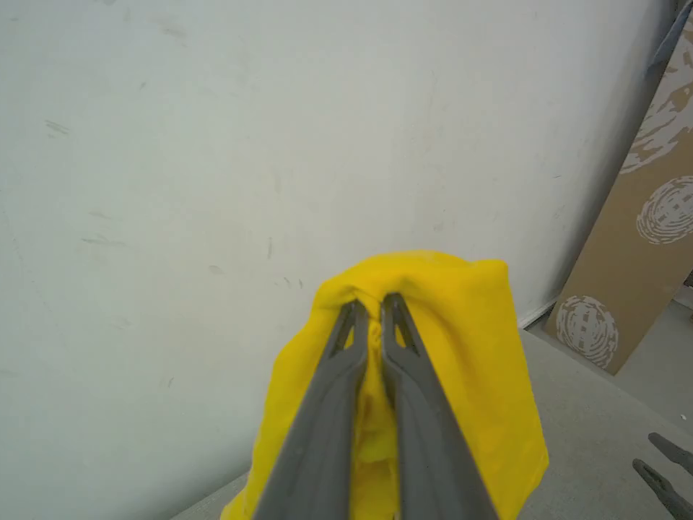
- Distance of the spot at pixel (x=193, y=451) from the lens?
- Approx. 50.2 centimetres
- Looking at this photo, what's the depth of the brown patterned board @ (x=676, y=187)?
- Approx. 65.7 centimetres
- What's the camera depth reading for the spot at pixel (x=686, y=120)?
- Approx. 60.6 centimetres
